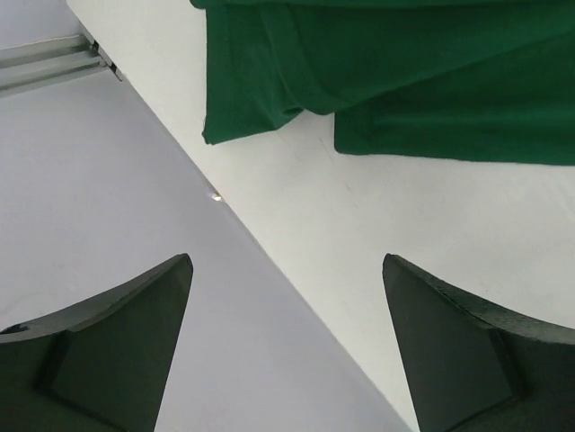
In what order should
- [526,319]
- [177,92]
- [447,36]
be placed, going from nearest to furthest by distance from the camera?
1. [526,319]
2. [447,36]
3. [177,92]

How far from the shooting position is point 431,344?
0.098 metres

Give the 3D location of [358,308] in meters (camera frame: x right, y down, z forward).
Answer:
(0.065, 0.081, 0.330)

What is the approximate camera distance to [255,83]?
0.251 metres

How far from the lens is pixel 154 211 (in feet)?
1.254

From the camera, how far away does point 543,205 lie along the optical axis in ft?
0.616

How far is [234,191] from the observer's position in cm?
34.9

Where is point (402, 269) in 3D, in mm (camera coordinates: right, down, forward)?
(40, 17, 125)

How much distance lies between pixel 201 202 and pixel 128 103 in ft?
0.471

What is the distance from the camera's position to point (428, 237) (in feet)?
0.796

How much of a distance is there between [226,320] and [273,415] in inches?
4.44

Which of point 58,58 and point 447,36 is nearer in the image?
point 447,36

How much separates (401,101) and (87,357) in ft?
0.634

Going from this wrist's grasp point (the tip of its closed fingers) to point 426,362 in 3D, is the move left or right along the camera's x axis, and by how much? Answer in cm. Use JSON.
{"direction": "right", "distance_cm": 4.1}

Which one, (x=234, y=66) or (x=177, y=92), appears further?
(x=177, y=92)

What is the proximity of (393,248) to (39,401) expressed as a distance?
0.239m

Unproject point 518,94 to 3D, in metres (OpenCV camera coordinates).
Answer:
(0.110, -0.061, 0.167)

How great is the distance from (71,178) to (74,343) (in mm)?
333

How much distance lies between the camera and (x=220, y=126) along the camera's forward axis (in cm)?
28.5

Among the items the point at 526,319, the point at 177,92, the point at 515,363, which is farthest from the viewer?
the point at 177,92

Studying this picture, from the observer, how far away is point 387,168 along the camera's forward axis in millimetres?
234

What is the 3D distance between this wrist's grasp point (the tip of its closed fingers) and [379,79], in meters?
0.111

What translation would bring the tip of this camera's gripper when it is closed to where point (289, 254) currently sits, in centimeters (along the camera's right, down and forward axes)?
(0.2, 1.5, 19.9)

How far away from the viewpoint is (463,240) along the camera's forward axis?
228 millimetres

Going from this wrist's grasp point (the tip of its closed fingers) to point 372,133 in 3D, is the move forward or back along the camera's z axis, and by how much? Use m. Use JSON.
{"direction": "forward", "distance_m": 0.073}

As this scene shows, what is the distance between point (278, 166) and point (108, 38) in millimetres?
217

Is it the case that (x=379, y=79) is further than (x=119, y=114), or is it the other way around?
(x=119, y=114)
